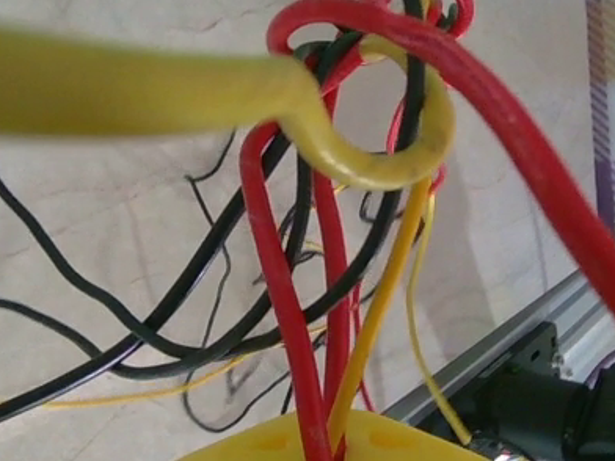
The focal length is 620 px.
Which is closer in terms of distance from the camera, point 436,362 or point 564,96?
point 436,362

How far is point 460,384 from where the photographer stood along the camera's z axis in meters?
0.45

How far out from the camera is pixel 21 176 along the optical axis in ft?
0.74

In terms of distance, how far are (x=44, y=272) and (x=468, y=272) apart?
0.30 metres

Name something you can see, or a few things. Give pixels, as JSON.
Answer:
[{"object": "knot", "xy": [378, 14]}]

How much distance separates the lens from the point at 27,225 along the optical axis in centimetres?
22.8

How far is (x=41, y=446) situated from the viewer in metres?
0.24

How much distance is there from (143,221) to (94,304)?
39 millimetres

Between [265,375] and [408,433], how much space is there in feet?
0.79

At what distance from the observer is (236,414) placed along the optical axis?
30.3 cm

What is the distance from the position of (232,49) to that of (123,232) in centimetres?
10.1

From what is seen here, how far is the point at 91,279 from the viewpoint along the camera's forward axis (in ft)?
0.81

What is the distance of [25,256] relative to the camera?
0.23 m

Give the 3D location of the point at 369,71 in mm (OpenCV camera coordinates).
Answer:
(36, -93, 358)

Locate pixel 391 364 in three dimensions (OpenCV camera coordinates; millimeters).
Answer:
(53, 84, 388)

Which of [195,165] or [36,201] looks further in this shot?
[195,165]

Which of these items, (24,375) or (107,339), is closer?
(24,375)

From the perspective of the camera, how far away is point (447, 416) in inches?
16.62
